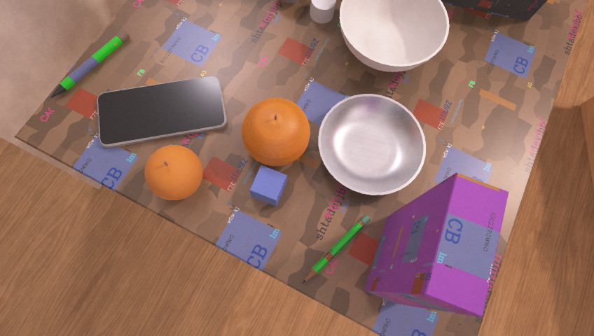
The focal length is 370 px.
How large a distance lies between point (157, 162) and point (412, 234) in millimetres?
257

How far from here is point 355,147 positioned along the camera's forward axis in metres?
0.451

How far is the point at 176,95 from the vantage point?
0.457 meters

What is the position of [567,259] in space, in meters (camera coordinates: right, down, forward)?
(0.802, 0.271, 1.105)

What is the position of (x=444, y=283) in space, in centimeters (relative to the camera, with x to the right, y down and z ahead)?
(9.4, 7.4, 23.8)

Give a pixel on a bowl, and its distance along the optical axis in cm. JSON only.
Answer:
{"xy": [394, 31], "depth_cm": 50.4}

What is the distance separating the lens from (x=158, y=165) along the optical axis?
38.1 centimetres

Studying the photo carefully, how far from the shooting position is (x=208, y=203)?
1.400 feet

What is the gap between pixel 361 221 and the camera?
420 millimetres

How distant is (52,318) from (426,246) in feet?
3.614

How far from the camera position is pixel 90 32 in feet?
2.615

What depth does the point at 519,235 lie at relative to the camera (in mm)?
1121

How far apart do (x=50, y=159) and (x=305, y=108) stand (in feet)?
2.317

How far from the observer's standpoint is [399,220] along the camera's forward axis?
368 millimetres

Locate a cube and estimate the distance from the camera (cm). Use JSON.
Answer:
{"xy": [268, 185], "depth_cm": 40.4}

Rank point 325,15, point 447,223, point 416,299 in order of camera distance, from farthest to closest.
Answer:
1. point 325,15
2. point 416,299
3. point 447,223

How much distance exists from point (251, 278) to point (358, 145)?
71.7 centimetres

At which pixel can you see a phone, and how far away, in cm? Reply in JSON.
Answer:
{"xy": [160, 111], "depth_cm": 44.9}

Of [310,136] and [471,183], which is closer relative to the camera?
[471,183]

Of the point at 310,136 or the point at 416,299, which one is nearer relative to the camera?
the point at 416,299

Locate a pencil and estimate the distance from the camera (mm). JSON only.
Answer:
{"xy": [337, 247], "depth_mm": 410}
